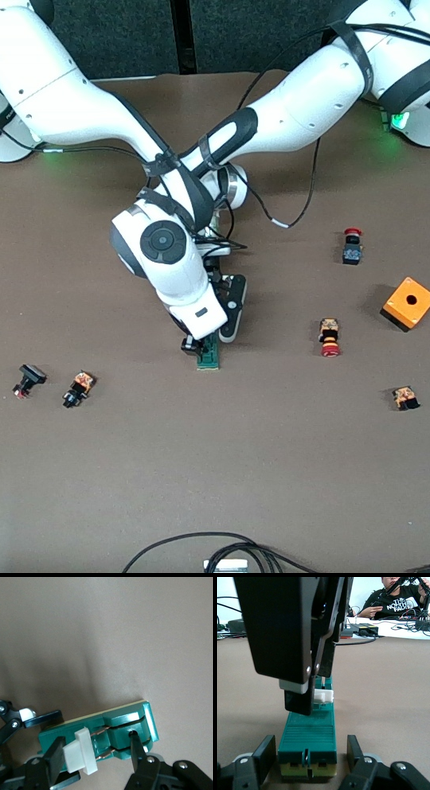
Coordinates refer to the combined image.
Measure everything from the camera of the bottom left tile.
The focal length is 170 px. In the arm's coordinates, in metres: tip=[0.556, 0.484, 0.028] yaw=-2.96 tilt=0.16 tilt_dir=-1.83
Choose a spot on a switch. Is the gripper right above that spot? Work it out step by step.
Switch: pixel (121, 728)
Spot straight below the gripper: (97, 744)
Offset right in the image ≈ 0.022 m
Offset up in the image ≈ 0.017 m
Image right, in the arm's axes = (cos(yaw), sin(yaw)) = (cos(-2.96), sin(-2.96)) = (-0.984, -0.181)
Image up, in the arm's axes = (-sin(yaw), cos(yaw)) = (0.181, -0.984)
Move = offset right × image right + offset up × image up = 0.022 × (-0.984, -0.181) + 0.017 × (0.181, -0.984) = (-0.019, -0.021) m
New position = tip + move = (0.556, 0.484) + (-0.019, -0.021) = (0.537, 0.463) m
Length of the move = √((-0.019)² + (-0.021)²) = 0.028 m
Lined up (within 0.02 m)? 0.028 ≥ 0.02, so no
